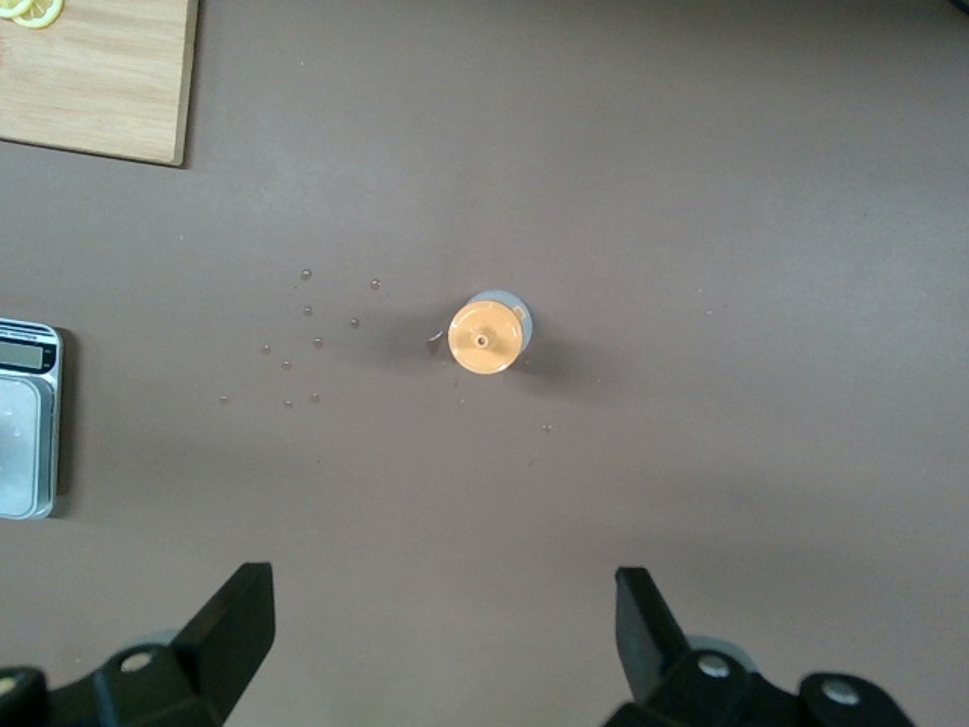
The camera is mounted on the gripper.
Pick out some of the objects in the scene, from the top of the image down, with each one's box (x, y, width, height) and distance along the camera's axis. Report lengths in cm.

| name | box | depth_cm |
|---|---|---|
| wooden cutting board | [0, 0, 197, 165] | 55.2 |
| silver digital scale | [0, 318, 64, 202] | 58.4 |

